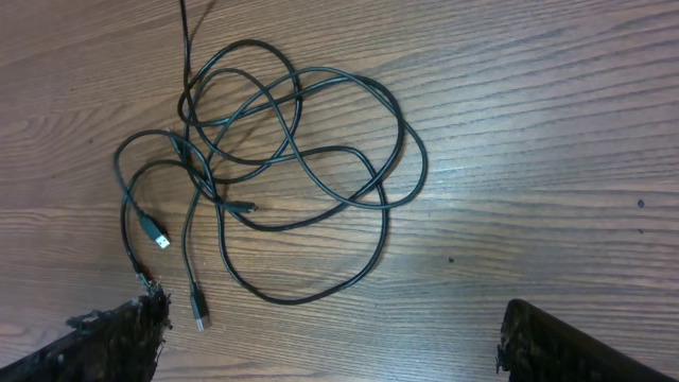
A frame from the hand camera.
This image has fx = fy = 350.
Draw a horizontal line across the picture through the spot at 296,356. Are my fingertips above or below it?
above
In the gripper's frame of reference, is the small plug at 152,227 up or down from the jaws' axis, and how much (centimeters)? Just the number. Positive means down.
12.3
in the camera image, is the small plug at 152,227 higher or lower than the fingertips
higher
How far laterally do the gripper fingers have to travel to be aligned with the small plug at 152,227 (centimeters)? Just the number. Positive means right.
-20.4
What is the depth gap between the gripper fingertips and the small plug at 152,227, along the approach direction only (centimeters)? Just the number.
25.1
